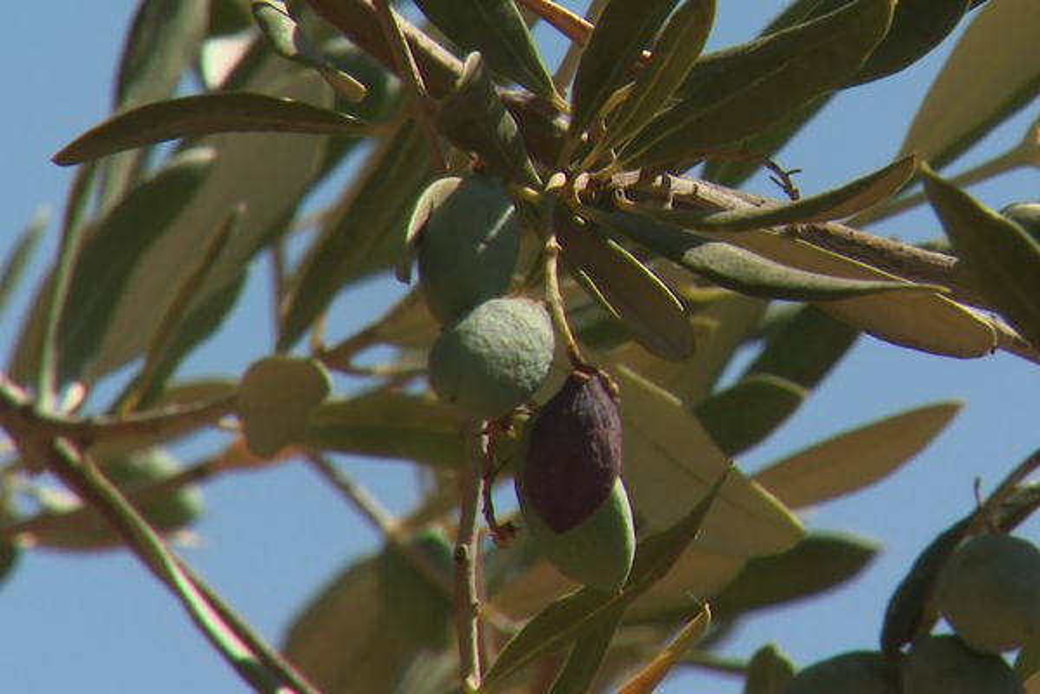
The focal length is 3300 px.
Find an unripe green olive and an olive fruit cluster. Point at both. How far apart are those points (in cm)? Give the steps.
Unripe green olive: at (468, 248), depth ≈ 45.2 cm
Olive fruit cluster: at (477, 306), depth ≈ 45.2 cm
Difference across the image ≈ 0.8 cm
Depth difference = 45.2 − 45.2 = 0.0 cm
Total distance = √(difference across the image² + depth difference²) = √(0.8² + 0.0²) = 0.8 cm
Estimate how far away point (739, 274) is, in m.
0.47
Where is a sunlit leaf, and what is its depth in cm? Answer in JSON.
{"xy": [207, 124], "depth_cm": 51.3}
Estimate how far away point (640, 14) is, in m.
0.50
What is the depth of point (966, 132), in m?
0.68
